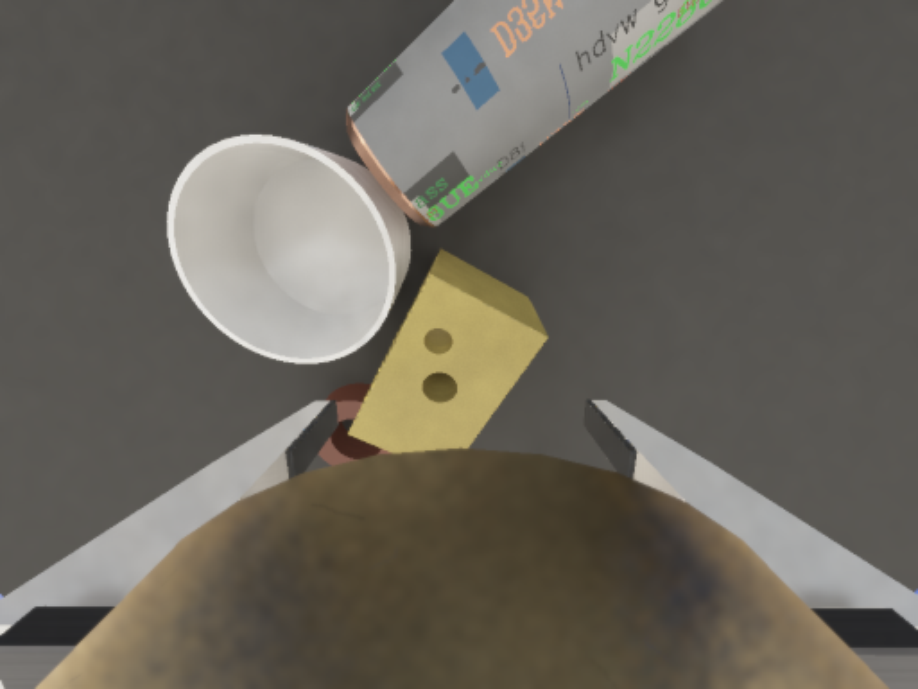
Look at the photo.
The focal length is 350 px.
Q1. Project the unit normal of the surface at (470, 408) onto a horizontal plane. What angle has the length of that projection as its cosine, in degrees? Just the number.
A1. 90

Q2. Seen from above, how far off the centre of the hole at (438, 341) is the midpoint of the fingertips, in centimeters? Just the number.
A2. 2.3

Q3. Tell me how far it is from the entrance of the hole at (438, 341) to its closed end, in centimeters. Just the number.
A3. 0.8

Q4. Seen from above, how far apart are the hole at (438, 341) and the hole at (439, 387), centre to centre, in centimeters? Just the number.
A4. 2.2

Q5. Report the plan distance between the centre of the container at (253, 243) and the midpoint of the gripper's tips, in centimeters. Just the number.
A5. 8.5

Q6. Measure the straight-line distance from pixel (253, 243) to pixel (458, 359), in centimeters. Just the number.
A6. 12.1

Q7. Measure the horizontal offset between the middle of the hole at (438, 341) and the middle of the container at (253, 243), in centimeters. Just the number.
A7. 6.6

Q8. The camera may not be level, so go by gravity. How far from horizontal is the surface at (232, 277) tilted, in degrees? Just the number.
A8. 87

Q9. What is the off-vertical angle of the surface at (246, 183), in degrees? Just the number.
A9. 3

